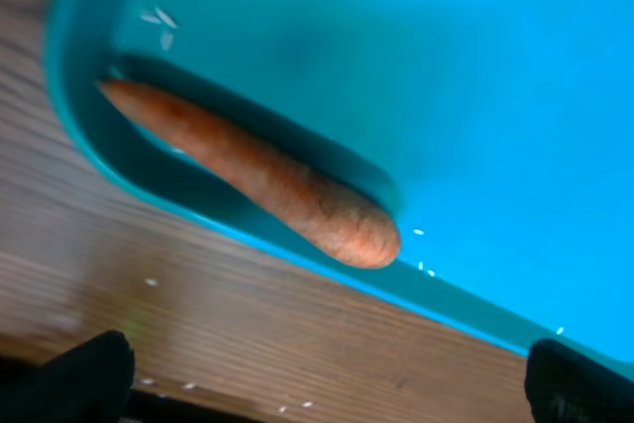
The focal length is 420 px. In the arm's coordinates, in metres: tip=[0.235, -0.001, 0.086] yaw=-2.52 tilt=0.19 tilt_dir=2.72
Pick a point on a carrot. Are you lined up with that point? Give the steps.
Carrot: pixel (319, 207)
Going straight down, the gripper lands at: (309, 175)
Offset right in the picture ≈ 0.003 m
Offset up in the picture ≈ -0.011 m
Picture right, in the arm's axes = (cos(yaw), sin(yaw)) = (cos(-2.52), sin(-2.52)) = (-0.813, -0.582)
Picture up, in the arm's axes = (-sin(yaw), cos(yaw)) = (0.582, -0.813)
Move = offset right × picture right + offset up × picture up = 0.003 × (-0.813, -0.582) + (-0.011) × (0.582, -0.813) = (-0.009, 0.007) m
Target = tip + move = (0.235, -0.001) + (-0.009, 0.007) = (0.226, 0.006) m
Length of the move = √((-0.009)² + 0.007²) = 0.011 m
Lined up (within 0.02 m)? 0.011 < 0.02, so yes
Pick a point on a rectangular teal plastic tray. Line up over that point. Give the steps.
Rectangular teal plastic tray: pixel (512, 101)
Going straight down, the gripper lands at: (309, 175)
Offset right in the picture ≈ 0.081 m
Offset up in the picture ≈ 0.022 m
Picture right, in the arm's axes = (cos(yaw), sin(yaw)) = (cos(-2.52), sin(-2.52)) = (-0.813, -0.582)
Picture up, in the arm's axes = (-sin(yaw), cos(yaw)) = (0.582, -0.813)
Move = offset right × picture right + offset up × picture up = 0.081 × (-0.813, -0.582) + 0.022 × (0.582, -0.813) = (-0.053, -0.065) m
Target = tip + move = (0.235, -0.001) + (-0.053, -0.065) = (0.182, -0.066) m
Length of the move = √((-0.053)² + (-0.065)²) = 0.084 m
Already lined up (within 0.02 m)? 0.084 ≥ 0.02, so no
